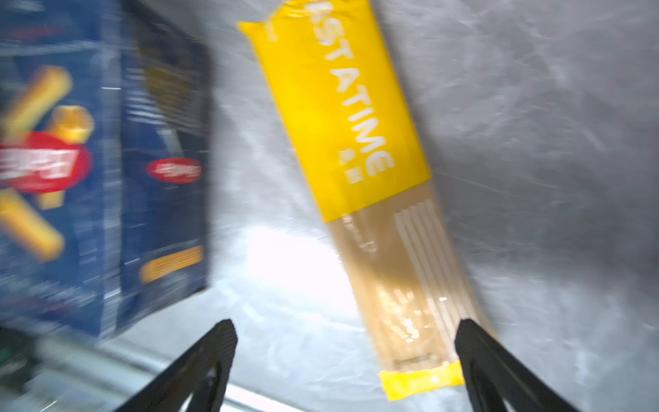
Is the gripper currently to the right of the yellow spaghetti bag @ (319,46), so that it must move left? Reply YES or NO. YES
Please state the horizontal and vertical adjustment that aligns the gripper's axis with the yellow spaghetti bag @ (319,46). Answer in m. Move 0.014 metres to the left and 0.104 metres up.
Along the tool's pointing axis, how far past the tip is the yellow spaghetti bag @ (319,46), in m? About 0.110 metres, forward only.
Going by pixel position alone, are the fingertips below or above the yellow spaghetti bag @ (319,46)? The fingertips appear below the yellow spaghetti bag @ (319,46) in the camera image.
